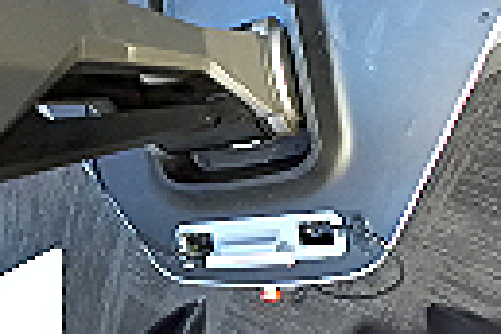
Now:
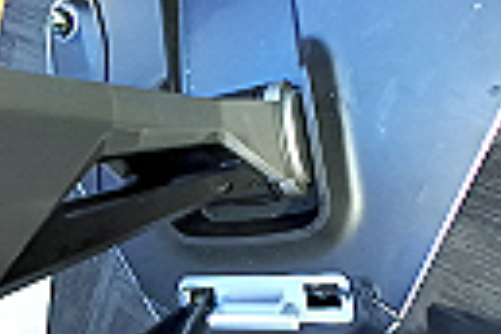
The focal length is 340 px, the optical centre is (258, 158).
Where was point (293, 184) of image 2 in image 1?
[281, 120]
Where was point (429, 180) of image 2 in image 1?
[417, 113]
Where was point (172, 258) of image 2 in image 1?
[168, 208]
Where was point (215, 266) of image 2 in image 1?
[210, 212]
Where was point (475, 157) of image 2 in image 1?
[464, 87]
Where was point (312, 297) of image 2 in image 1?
[305, 235]
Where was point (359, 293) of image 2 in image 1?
[351, 228]
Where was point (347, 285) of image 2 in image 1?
[339, 222]
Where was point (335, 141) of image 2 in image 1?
[324, 79]
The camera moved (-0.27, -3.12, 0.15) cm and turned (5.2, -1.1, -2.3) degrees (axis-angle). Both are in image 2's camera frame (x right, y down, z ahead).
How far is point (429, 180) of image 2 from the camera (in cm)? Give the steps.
Match in image 1: (417, 113)
Lens distortion: small
With the camera's turn undone = (417, 113) rotated by (-5.2, 1.1, 2.3) degrees = (425, 150)
Disparity in y = 150 - 180 = -30 px
Pixels from centre = 150 - 158 = -8 px
Depth = (focal length * move down - pixels from centre * move ahead) / disparity = (340 * (-3.12) - (-8) * 0.15) / (-30) = (-1060.8 - (-1.2)) / (-30) = -1059.6 / (-30) = 35.3 cm
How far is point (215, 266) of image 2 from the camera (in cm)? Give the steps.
Match in image 1: (210, 212)
Lens distortion: small
With the camera's turn undone = (210, 212) rotated by (-5.2, 1.1, 2.3) degrees = (213, 242)
Disparity in y = 242 - 266 = -24 px
Pixels from centre = 242 - 158 = 84 px
Depth = (focal length * move down - pixels from centre * move ahead) / disparity = (340 * (-3.12) - 84 * 0.15) / (-24) = (-1060.8 - 12.6) / (-24) = -1073.4 / (-24) = 44.7 cm
